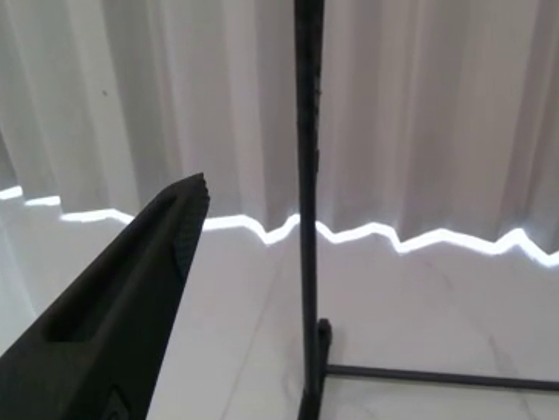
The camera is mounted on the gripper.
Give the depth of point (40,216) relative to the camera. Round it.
Approximately 1.5m.
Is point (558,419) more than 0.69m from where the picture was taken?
Yes.
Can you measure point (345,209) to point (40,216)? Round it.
Approximately 0.9m.
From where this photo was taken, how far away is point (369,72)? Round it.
Approximately 1.2m.
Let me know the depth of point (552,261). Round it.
Approximately 1.2m.
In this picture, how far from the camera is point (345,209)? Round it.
Approximately 1.4m.
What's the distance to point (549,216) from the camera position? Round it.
Approximately 1.2m.
